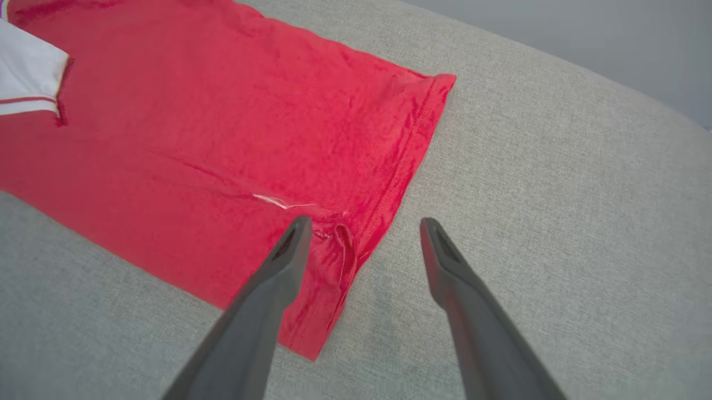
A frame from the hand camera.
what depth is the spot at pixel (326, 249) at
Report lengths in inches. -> 7.7
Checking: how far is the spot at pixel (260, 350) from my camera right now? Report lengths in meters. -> 0.063
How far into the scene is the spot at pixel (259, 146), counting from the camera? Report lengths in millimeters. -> 219
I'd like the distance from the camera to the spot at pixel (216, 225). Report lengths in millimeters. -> 201
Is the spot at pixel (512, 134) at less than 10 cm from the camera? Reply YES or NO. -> NO
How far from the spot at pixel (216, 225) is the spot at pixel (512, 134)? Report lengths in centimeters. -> 25.5
